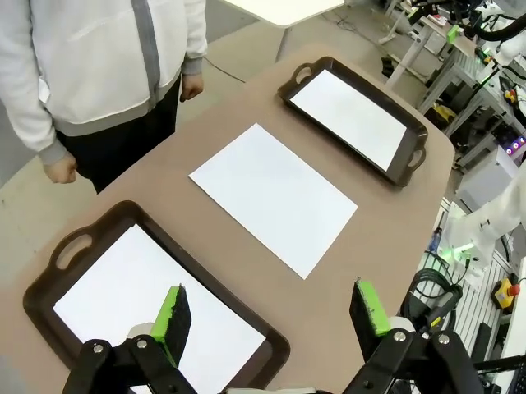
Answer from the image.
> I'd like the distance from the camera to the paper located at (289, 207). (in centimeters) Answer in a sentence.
The paper located at (289, 207) has a depth from the camera of 58.6 centimeters.
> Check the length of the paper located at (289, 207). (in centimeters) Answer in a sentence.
The span of the paper located at (289, 207) along its longest direction is 29.3 centimeters.
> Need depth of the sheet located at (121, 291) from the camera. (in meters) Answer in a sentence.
From the viewpoint of this photo, the sheet located at (121, 291) is 0.438 meters away.
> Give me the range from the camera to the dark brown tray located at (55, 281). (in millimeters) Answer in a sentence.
From the lens, the dark brown tray located at (55, 281) is about 413 millimeters away.
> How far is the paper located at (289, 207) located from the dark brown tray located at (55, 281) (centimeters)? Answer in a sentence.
The distance from the paper located at (289, 207) to the dark brown tray located at (55, 281) is 46.5 centimeters.
